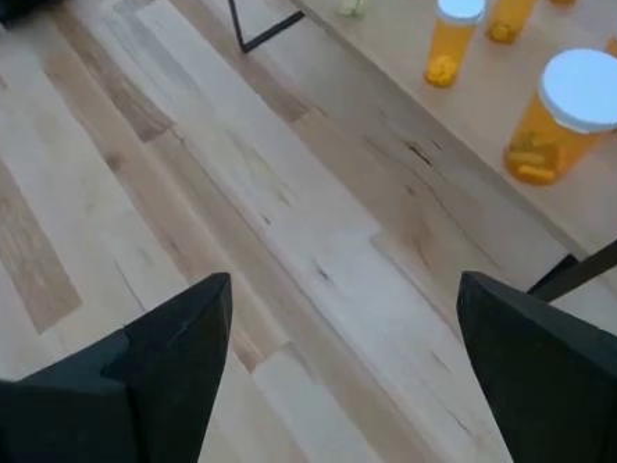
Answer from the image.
the white cap at pixel (588, 92) distance along gripper axis = 12.4 centimeters.
gripper line to the white cap at pixel (588, 92), vertical (wrist cam) = Up by 3.5 centimeters.
left or right the white cap at pixel (588, 92) = Right.
